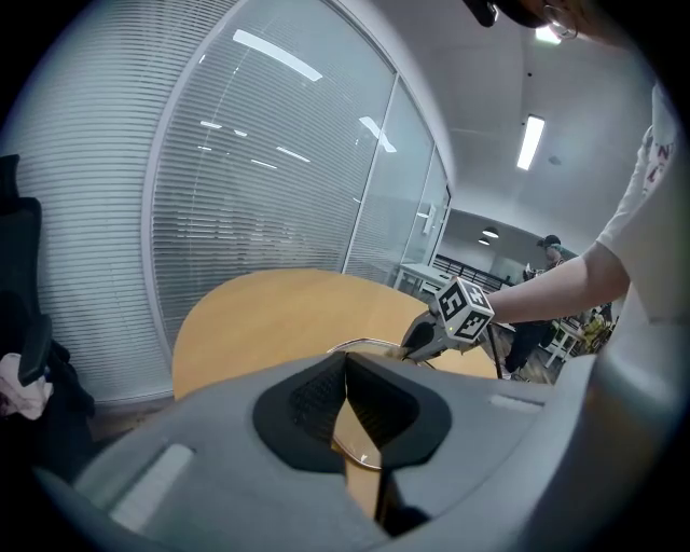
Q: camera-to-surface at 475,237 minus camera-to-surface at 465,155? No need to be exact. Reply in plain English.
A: The surface at 475,237 is farther from the camera than the surface at 465,155 by 83cm.
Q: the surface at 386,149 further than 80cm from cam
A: Yes.
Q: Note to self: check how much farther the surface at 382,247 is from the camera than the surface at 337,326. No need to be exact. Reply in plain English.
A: The surface at 382,247 is farther from the camera than the surface at 337,326 by 108cm.
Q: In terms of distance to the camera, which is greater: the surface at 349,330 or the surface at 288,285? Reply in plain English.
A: Checking the surface at 349,330 against the surface at 288,285, the farther from the camera turns out to be the surface at 288,285.
